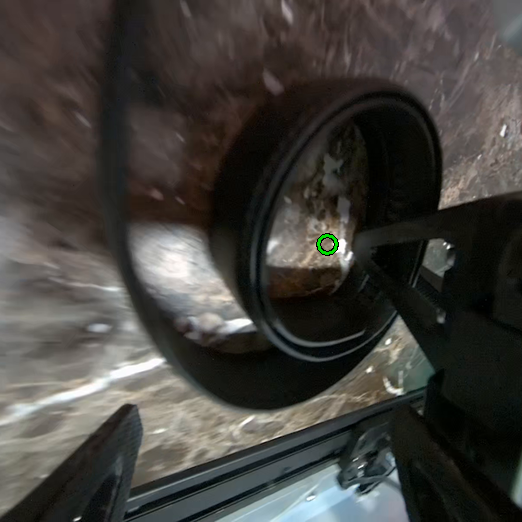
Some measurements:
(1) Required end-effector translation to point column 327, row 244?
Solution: The TCP reaches point column 327, row 244 after a tool-frame translation of 34 mm right, 22 mm up and 79 mm forward.
